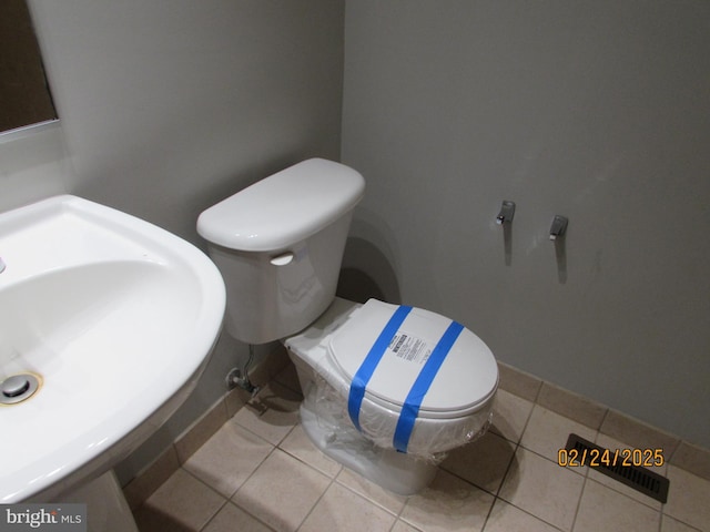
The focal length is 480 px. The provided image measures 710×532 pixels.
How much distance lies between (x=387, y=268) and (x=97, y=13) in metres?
1.07

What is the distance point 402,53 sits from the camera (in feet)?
4.12

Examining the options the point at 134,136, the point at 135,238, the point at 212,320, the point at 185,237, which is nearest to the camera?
the point at 212,320

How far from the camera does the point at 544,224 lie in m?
1.27

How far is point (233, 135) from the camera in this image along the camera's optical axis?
1.10 metres

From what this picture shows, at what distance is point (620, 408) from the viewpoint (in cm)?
141

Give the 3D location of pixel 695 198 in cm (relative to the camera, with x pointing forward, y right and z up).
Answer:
(106, 75, 15)

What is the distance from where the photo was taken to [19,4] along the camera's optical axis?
686 millimetres

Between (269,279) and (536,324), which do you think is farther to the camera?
(536,324)

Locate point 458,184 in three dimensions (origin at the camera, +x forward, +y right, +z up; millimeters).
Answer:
(1334, 286, 225)

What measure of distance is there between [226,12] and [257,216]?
415 mm

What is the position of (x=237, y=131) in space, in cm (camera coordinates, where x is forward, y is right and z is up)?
(111, -27, 31)

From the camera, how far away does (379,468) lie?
1.28 metres

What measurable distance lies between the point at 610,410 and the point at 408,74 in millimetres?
1128

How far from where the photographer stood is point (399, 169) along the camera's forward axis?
4.62ft

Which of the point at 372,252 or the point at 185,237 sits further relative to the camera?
the point at 372,252

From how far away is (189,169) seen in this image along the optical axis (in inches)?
40.7

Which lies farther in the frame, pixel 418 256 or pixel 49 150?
pixel 418 256

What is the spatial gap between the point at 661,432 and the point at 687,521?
22 centimetres

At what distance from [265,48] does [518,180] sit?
27.5 inches

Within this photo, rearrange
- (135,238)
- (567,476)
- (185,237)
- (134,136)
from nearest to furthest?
1. (135,238)
2. (134,136)
3. (185,237)
4. (567,476)

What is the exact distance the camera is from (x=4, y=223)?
0.74 meters

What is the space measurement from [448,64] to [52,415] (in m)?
1.10
